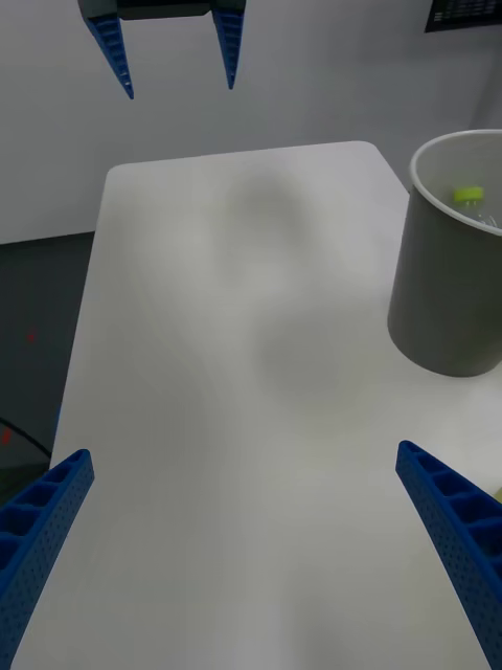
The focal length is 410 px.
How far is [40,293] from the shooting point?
178.6 cm

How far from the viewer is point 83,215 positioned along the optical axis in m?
1.922

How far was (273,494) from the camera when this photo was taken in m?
0.438

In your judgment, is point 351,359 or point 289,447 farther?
point 351,359

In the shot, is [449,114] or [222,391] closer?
[222,391]

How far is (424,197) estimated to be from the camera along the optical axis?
1.262 feet

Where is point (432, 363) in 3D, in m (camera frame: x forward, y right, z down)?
(0.519, 0.235, 0.032)

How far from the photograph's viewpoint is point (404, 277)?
0.482m

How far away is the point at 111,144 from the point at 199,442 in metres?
1.618

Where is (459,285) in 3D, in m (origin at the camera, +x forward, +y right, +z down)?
(0.408, 0.213, -0.053)

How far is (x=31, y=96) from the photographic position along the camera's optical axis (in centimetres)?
152.1

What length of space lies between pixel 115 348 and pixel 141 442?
0.505ft

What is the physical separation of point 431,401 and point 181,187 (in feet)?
2.075

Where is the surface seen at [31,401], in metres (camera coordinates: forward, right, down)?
(1.431, -0.752, 0.220)

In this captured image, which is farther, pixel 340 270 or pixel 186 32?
pixel 186 32

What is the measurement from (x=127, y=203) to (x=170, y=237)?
0.152 m

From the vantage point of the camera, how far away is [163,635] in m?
0.357

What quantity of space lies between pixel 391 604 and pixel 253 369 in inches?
11.60

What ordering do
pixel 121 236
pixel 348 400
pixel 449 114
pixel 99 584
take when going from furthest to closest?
pixel 449 114
pixel 121 236
pixel 348 400
pixel 99 584

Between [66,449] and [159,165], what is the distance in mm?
674

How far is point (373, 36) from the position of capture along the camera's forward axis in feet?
5.114

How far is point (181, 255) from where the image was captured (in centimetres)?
70.2

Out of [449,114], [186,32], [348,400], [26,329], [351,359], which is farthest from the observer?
[449,114]
